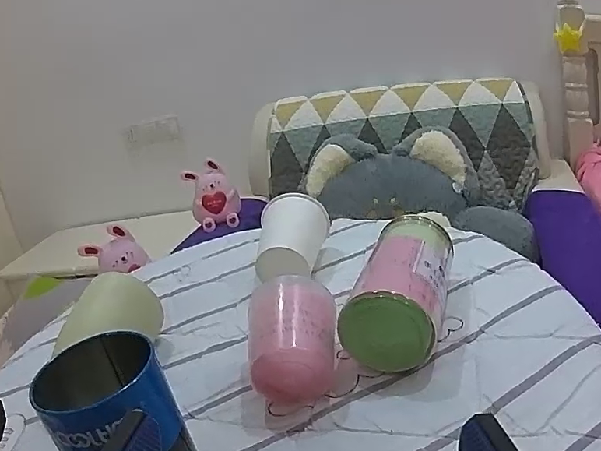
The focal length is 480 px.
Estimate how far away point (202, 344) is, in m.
0.400
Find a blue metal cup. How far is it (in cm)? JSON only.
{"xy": [93, 382], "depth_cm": 23.1}
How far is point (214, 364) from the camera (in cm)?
37.5
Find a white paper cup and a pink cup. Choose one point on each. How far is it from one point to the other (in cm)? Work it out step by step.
White paper cup: at (292, 221), depth ≈ 45.8 cm
Pink cup: at (292, 312), depth ≈ 31.0 cm
Gap across the image ≈ 8.2 cm
Depth gap = 45.8 - 31.0 = 14.8 cm
Distance = √(gap across the image² + depth gap²) = √(8.2² + 14.8²) = 16.9 cm
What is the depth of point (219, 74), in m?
1.287
